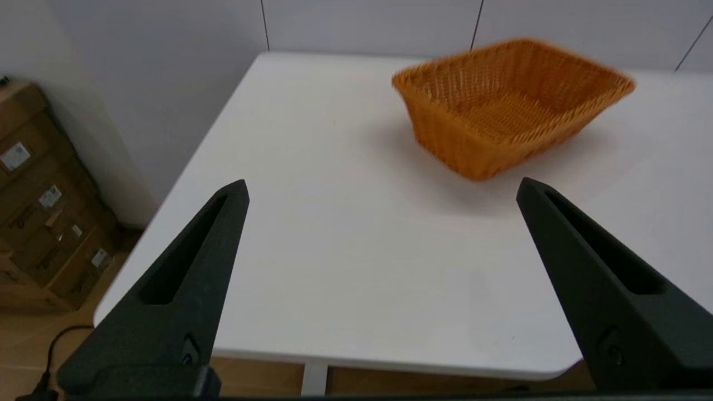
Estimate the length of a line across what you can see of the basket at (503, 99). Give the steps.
Physical size ~ 28.2 cm
Opposite edges: (415, 137), (593, 62)
Apparent size = sqrt((593 - 415)**2 + (137 - 62)**2) = 193 px
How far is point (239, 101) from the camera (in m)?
0.573
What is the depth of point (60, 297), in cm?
101.1
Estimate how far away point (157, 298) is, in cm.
7.9
